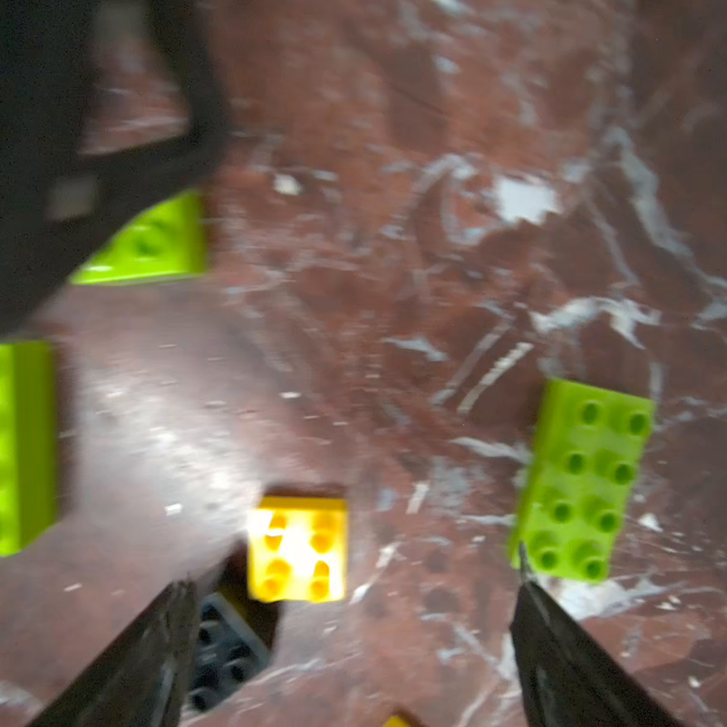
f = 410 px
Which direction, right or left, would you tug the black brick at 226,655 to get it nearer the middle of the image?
right
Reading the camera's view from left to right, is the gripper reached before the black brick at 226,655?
no
